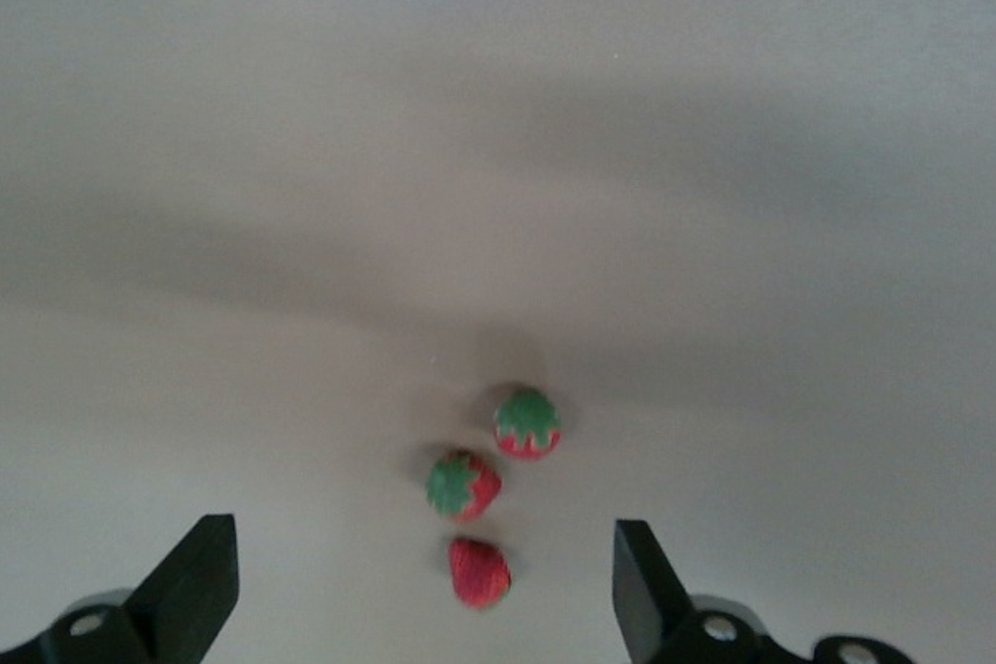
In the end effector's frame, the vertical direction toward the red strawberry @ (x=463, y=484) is down.
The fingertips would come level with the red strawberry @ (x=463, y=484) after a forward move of 13.9 centimeters.
